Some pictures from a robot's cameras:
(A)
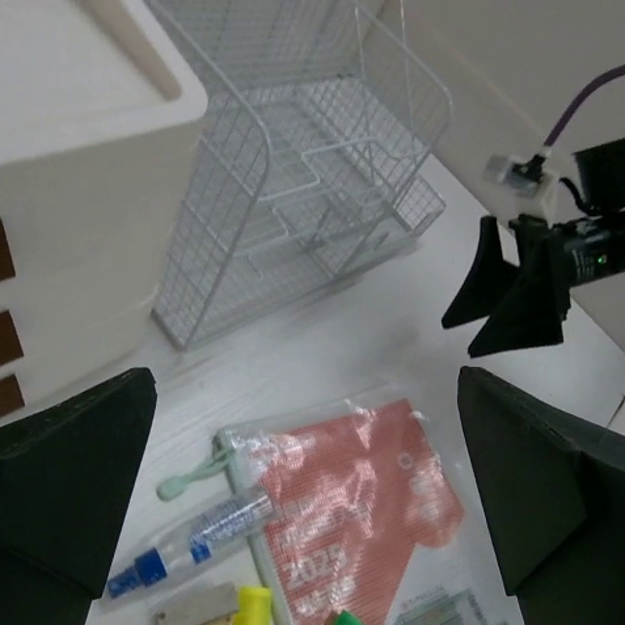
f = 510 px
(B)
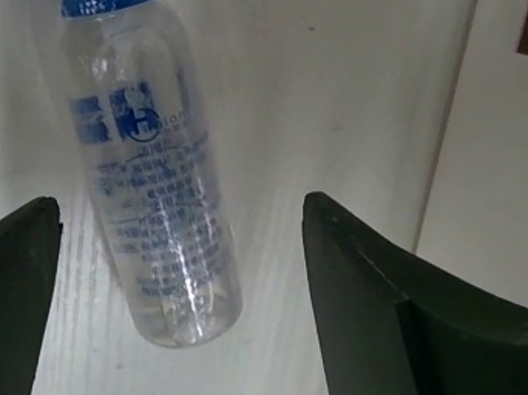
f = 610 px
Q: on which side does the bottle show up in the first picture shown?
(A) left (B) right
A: A
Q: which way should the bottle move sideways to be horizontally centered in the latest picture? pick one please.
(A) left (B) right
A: B
